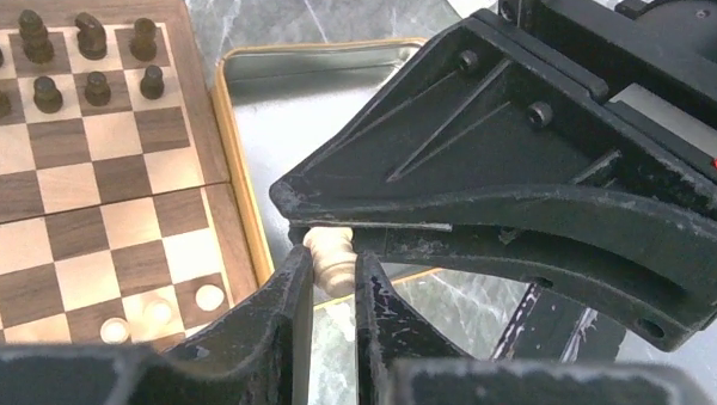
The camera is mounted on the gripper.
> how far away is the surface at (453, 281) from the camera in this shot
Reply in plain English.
Approximately 44.1 cm.
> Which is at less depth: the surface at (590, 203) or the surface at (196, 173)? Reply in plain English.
I'd say the surface at (590, 203).
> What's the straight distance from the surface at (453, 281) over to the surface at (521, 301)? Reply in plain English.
About 7.5 cm, straight-line.
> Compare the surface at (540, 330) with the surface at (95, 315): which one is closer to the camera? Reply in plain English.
The surface at (95, 315) sits closer.
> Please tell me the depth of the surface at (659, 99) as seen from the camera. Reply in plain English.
Around 13.0 cm.
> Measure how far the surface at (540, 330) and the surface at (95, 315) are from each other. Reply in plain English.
I get 36.3 cm.
